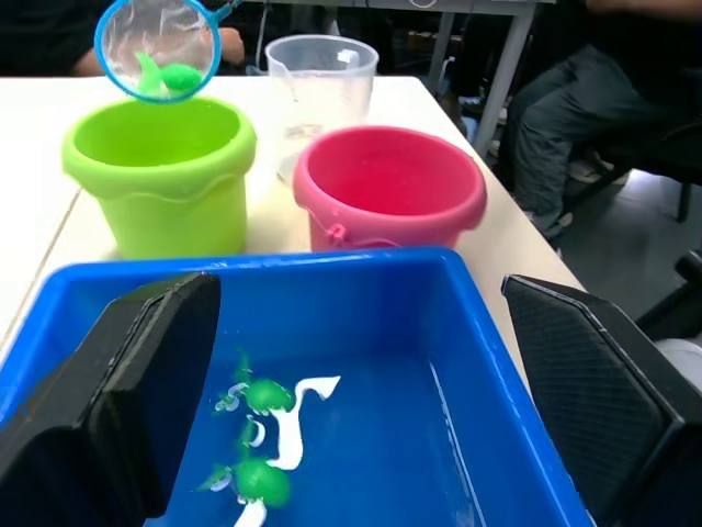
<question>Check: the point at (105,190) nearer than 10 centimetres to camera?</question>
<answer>no</answer>
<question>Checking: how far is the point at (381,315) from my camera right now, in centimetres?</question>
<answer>21.9 centimetres</answer>
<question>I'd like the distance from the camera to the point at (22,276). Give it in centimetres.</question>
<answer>28.8 centimetres</answer>
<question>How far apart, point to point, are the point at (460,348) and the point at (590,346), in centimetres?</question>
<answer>12.3 centimetres</answer>
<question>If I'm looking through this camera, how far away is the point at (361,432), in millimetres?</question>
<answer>204 millimetres</answer>
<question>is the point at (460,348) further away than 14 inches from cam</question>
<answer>no</answer>
